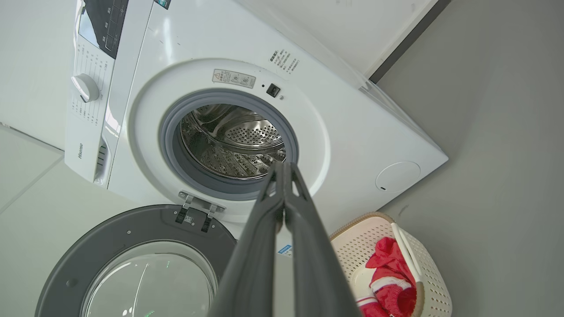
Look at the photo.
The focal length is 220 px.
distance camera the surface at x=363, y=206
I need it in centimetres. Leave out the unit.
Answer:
64
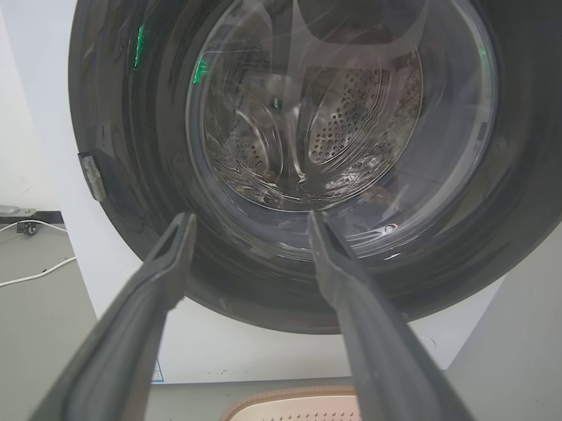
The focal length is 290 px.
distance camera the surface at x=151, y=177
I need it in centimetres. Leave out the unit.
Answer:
29
